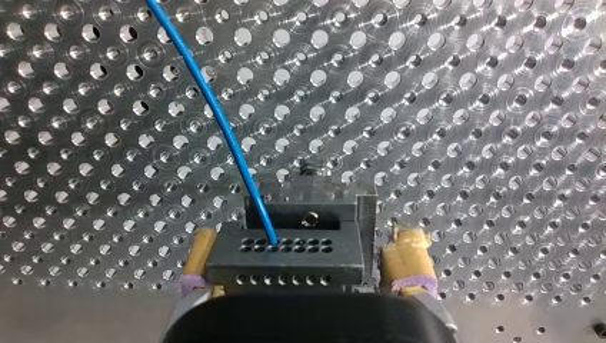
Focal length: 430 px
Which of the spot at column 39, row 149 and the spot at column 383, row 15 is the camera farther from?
spot at column 39, row 149
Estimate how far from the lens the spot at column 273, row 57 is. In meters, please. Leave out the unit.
0.230
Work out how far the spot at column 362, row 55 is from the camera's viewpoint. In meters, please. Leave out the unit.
0.227
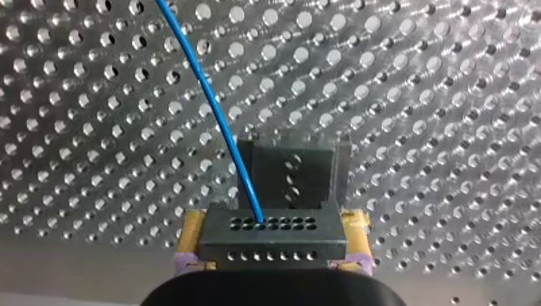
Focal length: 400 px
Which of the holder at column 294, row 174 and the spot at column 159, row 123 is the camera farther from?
spot at column 159, row 123
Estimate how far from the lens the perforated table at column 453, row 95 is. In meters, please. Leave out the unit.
0.254
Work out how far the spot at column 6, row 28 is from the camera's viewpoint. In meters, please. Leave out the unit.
0.256
